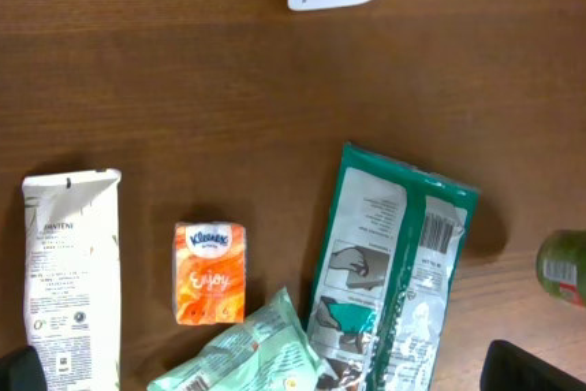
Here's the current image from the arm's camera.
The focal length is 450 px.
the small orange carton width across:
2.1 inches
depth reading for the soft light green packet at (257, 367):
13.1 inches
